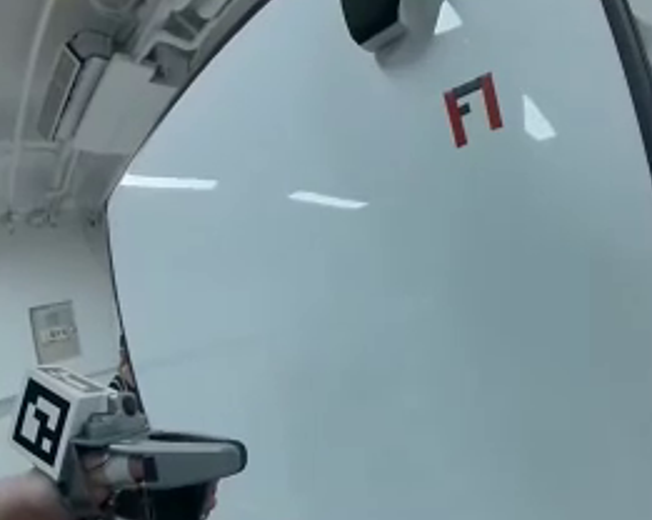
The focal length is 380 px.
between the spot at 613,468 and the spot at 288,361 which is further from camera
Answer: spot at 288,361
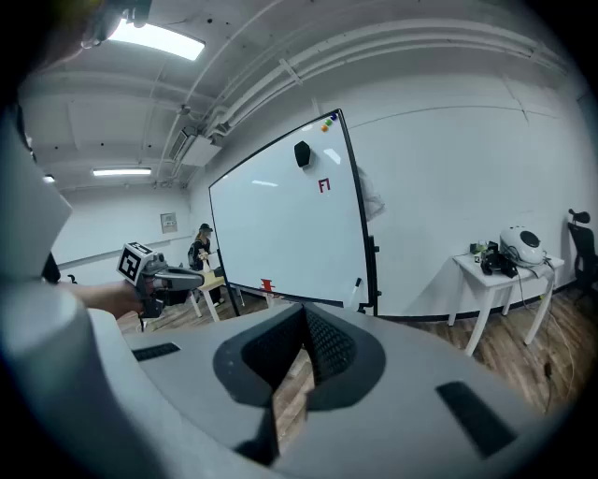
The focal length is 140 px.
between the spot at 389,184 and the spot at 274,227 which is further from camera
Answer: spot at 389,184
